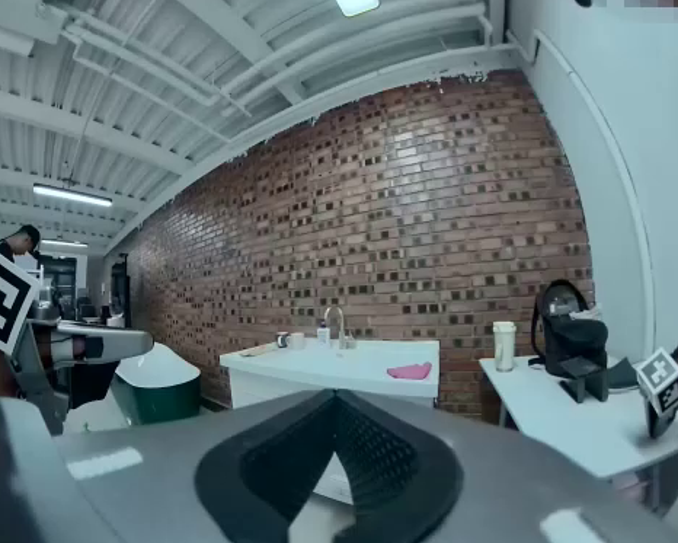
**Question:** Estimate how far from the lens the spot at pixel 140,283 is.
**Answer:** 2.571 metres

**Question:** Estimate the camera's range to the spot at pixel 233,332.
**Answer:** 1.653 metres

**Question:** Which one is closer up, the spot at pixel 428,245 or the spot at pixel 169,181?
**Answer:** The spot at pixel 428,245

